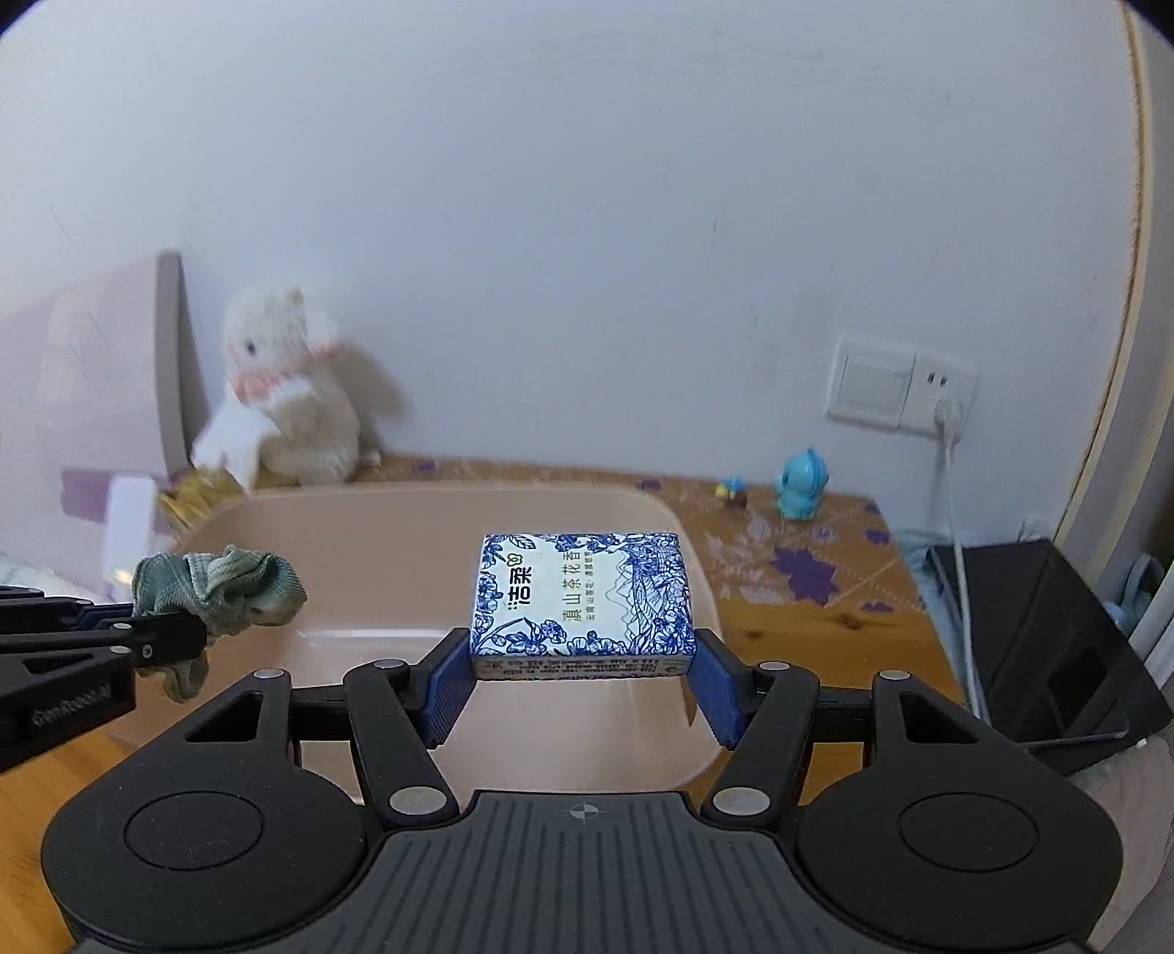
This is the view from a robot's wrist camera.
Prompt: To drag a cursor across this photo from the blue-and-white tissue pack to the blue figurine, which way would you move the mouse, left or right?
Response: right

Prompt: If you crop this photo from the top edge downward, is the scrunchie the last of the two to be cut away, compared with the wall socket?
Response: yes

Prompt: In a depth map where nearer surfaces are rendered brighter, which of the wall socket or the blue-and-white tissue pack would appear brighter?
Response: the blue-and-white tissue pack

Prompt: Should the photographer's focus distance for the blue-and-white tissue pack be set farther or nearer compared with that for the wall socket?
Response: nearer

Prompt: In 'the blue figurine is ___ the camera than the scrunchie', which phrase, farther from or closer to, would make the sentence right?
Response: farther from

Prompt: Does `assert z(the scrunchie) >= z(the blue figurine)` pass, with z the distance along the camera's optical axis?
Response: no

